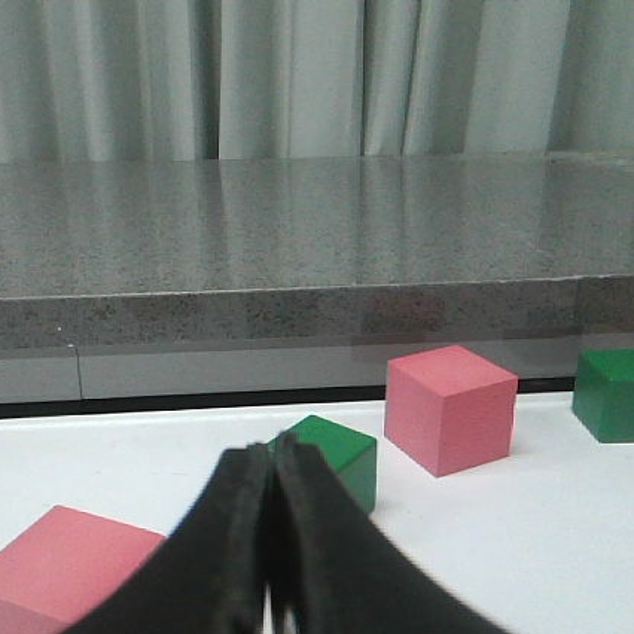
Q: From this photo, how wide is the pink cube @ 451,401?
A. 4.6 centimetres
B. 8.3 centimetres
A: B. 8.3 centimetres
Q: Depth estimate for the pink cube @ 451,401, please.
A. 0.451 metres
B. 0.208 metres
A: A. 0.451 metres
